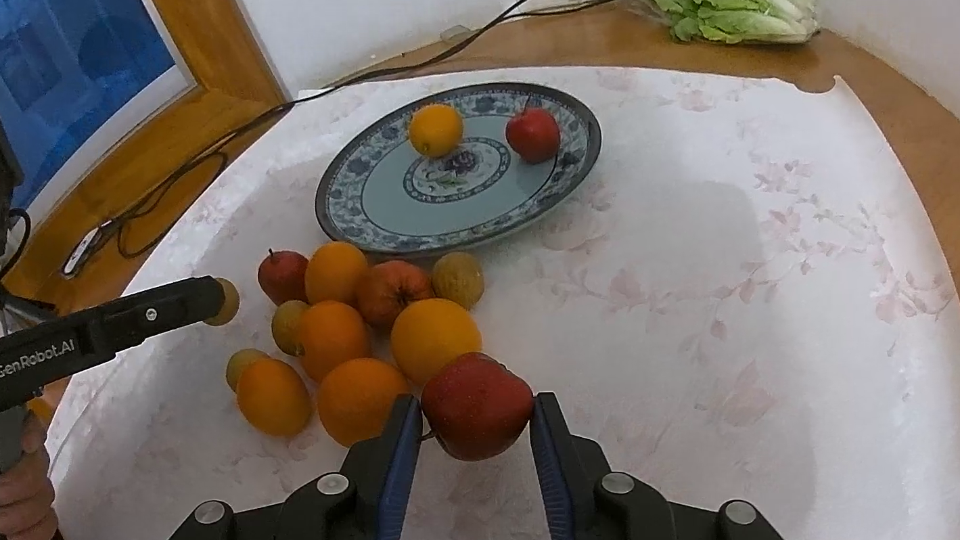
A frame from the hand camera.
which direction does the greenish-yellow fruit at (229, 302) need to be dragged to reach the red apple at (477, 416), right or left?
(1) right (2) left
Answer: 1
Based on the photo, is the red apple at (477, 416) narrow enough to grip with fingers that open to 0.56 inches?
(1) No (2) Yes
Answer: 1
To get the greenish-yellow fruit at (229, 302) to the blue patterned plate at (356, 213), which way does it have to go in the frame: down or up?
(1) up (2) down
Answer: 1
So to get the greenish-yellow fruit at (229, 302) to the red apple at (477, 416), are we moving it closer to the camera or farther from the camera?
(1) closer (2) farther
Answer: 1
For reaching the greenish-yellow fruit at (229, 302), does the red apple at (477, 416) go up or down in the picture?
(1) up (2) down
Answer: 1
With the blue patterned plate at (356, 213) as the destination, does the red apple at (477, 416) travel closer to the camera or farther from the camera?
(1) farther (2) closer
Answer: 1
